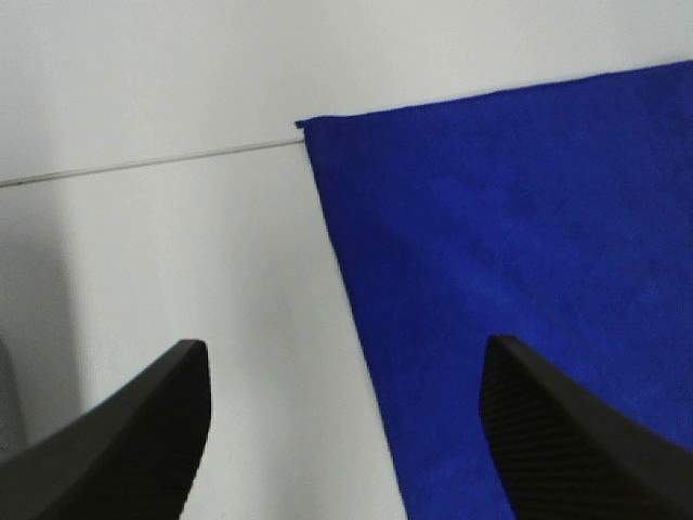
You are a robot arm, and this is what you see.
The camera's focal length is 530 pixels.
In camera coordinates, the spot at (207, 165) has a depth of 13.5 in.
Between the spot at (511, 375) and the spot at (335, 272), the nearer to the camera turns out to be the spot at (511, 375).
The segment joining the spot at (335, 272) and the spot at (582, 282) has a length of 6.5 in.
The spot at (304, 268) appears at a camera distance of 13.3 in.
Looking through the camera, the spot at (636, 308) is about 14.1 in away.
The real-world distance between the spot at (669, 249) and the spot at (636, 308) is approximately 2.0 in.
